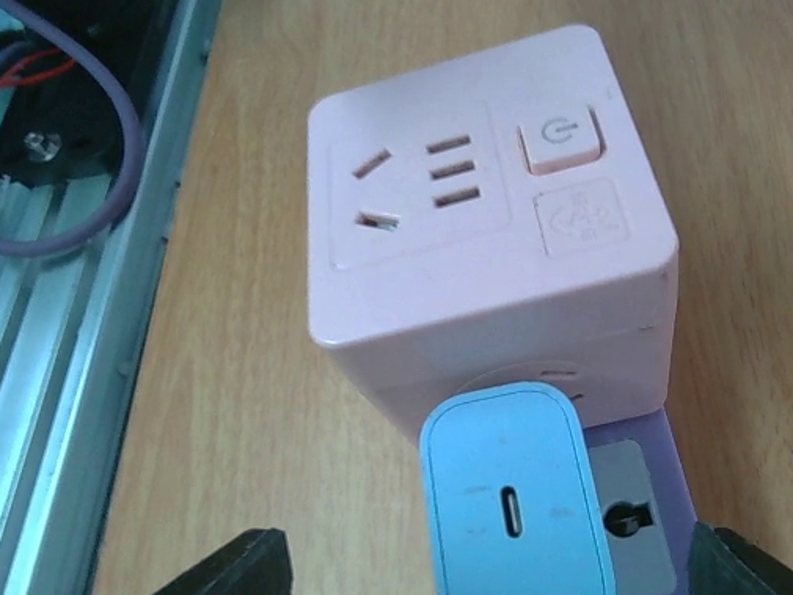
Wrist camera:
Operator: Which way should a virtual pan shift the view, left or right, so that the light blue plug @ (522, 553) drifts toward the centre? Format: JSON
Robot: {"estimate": "right"}
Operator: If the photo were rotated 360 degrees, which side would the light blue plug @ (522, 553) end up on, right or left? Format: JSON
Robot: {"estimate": "right"}
